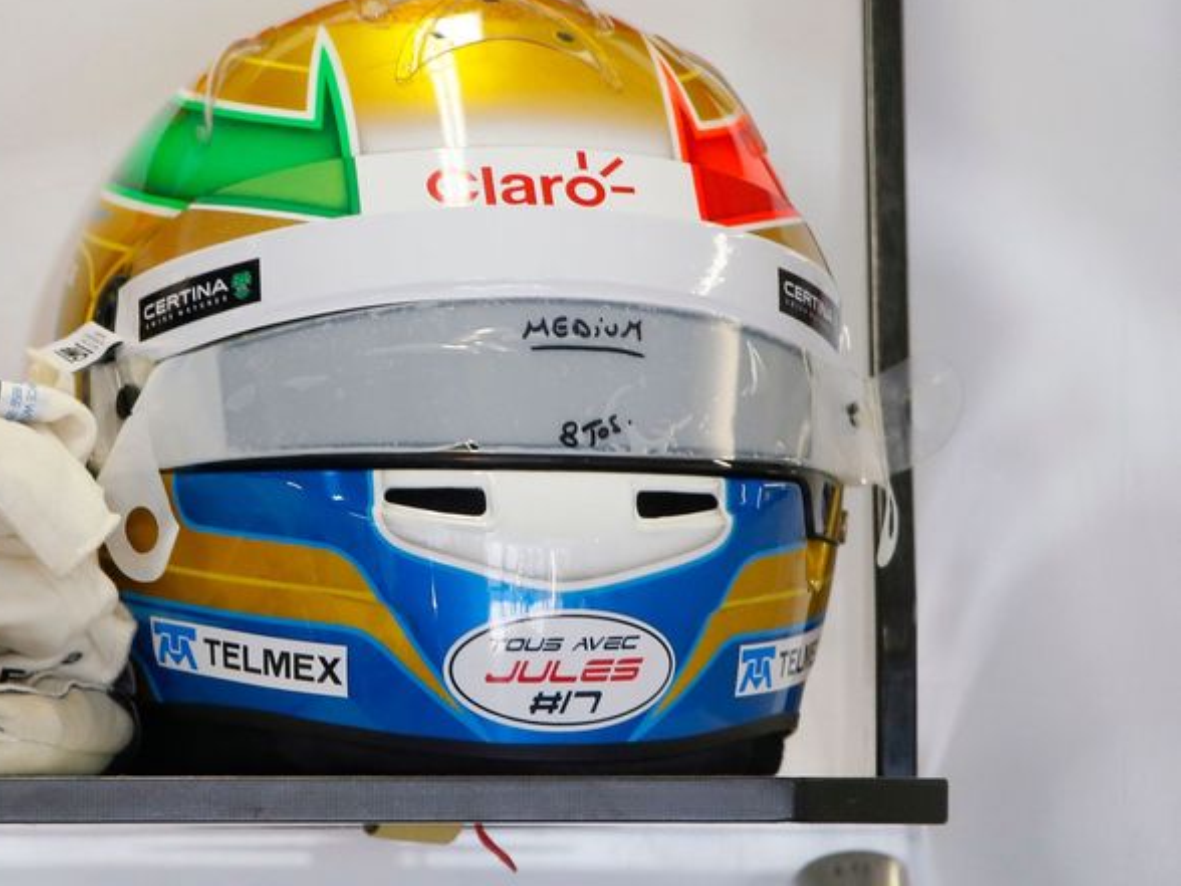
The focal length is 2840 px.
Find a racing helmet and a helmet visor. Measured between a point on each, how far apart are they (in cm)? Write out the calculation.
Racing helmet: at (466, 400), depth ~ 90.3 cm
Helmet visor: at (511, 390), depth ~ 90.5 cm
Gap in the image plane ~ 1.4 cm
Depth gap = 90.5 - 90.3 = 0.2 cm
Total distance = sqrt(gap in the image plane**2 + depth gap**2) = sqrt(1.4**2 + 0.2**2) = 1.4 cm
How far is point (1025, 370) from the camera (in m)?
1.24
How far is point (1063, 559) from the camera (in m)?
1.23
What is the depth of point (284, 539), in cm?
90.7
